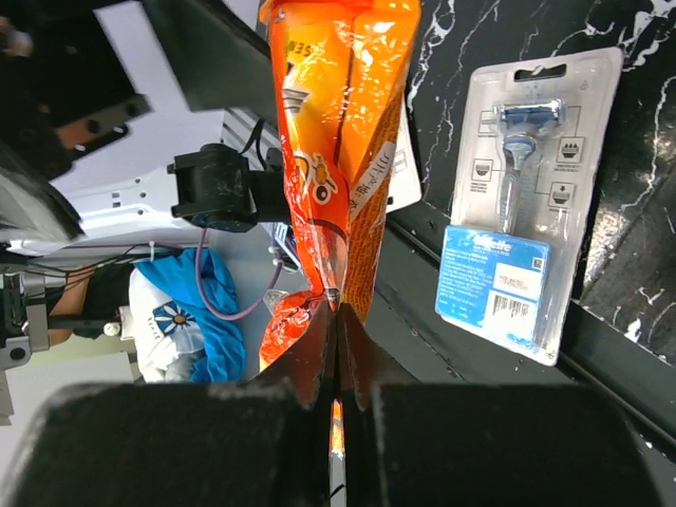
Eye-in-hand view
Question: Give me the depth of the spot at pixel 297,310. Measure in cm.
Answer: About 15.9 cm.

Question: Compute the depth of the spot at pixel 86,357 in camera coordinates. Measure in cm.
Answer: Approximately 246.0 cm.

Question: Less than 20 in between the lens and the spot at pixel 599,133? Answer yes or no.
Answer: yes

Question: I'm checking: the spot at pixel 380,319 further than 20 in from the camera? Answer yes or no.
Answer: no

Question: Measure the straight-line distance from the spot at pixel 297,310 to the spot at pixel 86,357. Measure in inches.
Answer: Around 110.9 in, point to point.

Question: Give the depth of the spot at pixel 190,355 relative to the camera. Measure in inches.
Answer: Roughly 29.5 in.

